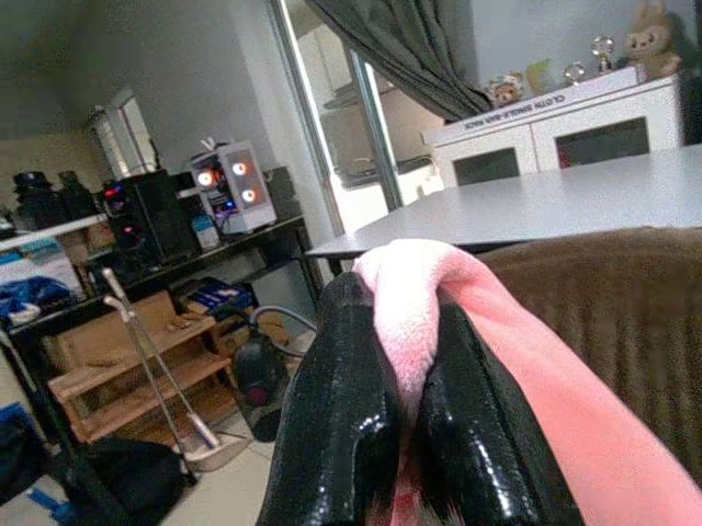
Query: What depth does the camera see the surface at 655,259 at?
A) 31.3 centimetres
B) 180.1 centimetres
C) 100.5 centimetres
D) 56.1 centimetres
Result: D
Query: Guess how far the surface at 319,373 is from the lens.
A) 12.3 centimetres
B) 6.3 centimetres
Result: B
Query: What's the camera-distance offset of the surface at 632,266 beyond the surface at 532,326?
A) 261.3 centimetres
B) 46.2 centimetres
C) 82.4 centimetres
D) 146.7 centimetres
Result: B
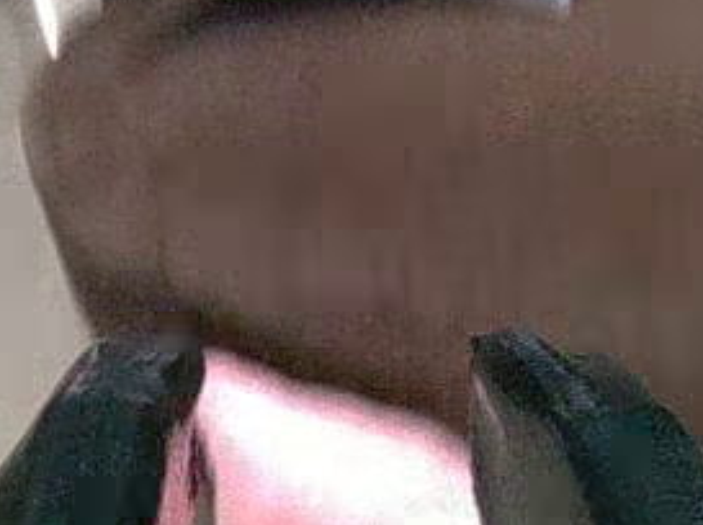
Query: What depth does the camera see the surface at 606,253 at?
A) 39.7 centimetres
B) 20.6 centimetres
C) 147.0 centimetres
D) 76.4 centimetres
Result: A
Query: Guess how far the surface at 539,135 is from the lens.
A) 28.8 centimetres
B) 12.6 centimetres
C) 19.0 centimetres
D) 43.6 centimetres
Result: D
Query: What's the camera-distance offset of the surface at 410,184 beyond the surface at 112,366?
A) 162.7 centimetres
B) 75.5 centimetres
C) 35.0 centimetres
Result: C
